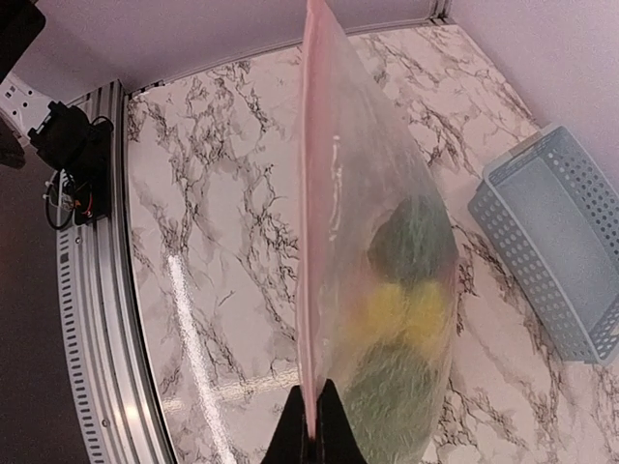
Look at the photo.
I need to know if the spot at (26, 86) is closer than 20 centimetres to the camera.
No
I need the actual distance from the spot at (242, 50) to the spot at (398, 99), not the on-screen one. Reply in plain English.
A string stretched from the spot at (242, 50) to the spot at (398, 99) would measure 32 centimetres.
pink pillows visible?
No
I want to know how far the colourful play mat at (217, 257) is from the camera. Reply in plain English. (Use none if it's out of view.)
none
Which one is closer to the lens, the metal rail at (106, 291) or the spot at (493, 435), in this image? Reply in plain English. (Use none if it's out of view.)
Of the metal rail at (106, 291) and the spot at (493, 435), the lower depth value goes to the spot at (493, 435).
